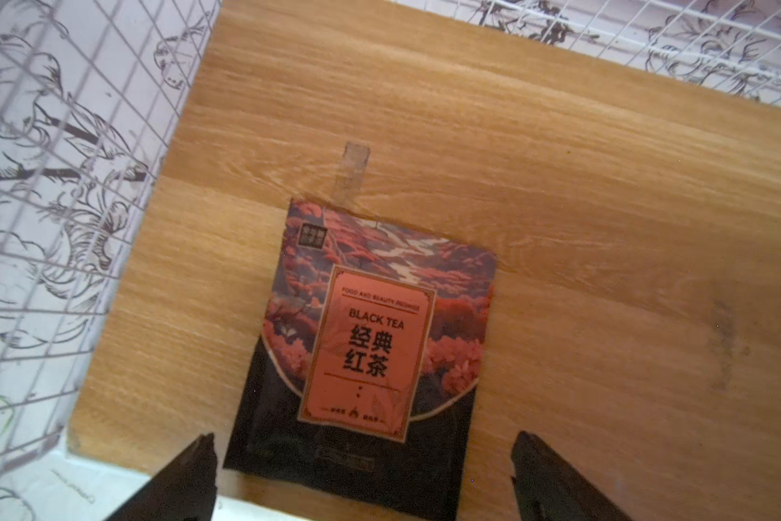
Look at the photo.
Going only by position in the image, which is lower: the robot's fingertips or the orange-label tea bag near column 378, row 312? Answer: the robot's fingertips
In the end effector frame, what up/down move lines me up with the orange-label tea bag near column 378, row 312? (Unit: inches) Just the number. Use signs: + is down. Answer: -1.1
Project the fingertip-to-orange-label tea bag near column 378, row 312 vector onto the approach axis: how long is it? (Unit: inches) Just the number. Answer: 1.2
